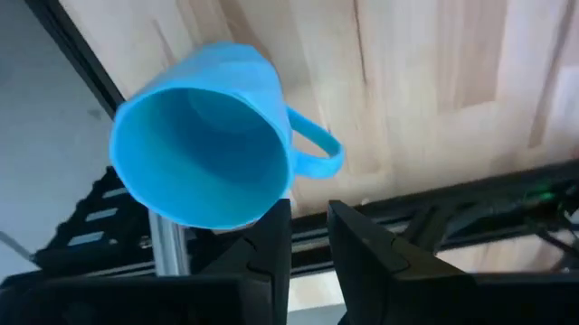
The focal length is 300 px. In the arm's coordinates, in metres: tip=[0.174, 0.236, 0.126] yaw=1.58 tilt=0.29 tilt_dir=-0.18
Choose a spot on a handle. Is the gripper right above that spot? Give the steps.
Handle: pixel (317, 167)
Going straight down, the gripper lands at: (313, 76)
Error right in the picture ~ 0.002 m
Error up in the picture ~ -0.021 m
Picture right, in the arm's axes = (cos(yaw), sin(yaw)) = (cos(1.58), sin(1.58)) = (-0.009, 1.000)
Picture up, in the arm's axes = (-sin(yaw), cos(yaw)) = (-1.000, -0.009)
Move = error right * picture right + error up * picture up = 0.002 * (-0.009, 1.000) + (-0.021) * (-1.000, -0.009) = (0.021, 0.002) m
Goal = tip + move = (0.174, 0.236) + (0.021, 0.002) = (0.195, 0.238) m
Length of the move = sqrt(0.021**2 + 0.002**2) = 0.021 m
Lined up (within 0.02 m)? 0.021 >= 0.02, so no
